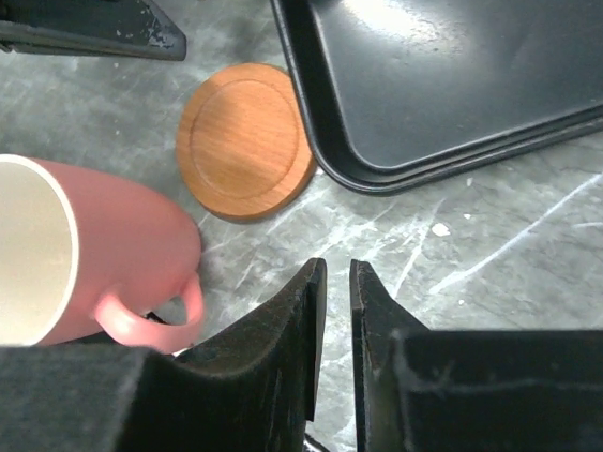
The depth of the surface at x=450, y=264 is two hundred thirty-three millimetres.
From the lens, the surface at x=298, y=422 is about eighty-nine millimetres away.
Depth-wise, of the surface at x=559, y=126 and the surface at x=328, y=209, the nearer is the surface at x=559, y=126.
